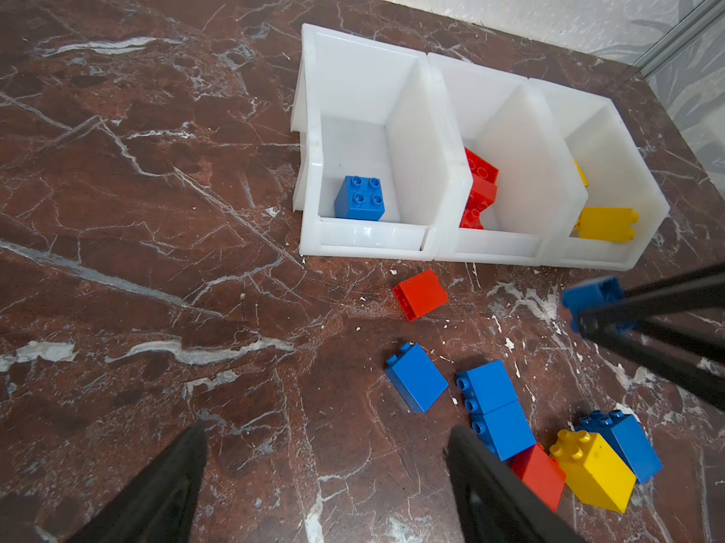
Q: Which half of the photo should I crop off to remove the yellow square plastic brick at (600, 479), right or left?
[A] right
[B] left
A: A
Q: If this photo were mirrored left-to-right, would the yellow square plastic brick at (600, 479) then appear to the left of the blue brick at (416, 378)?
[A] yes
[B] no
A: A
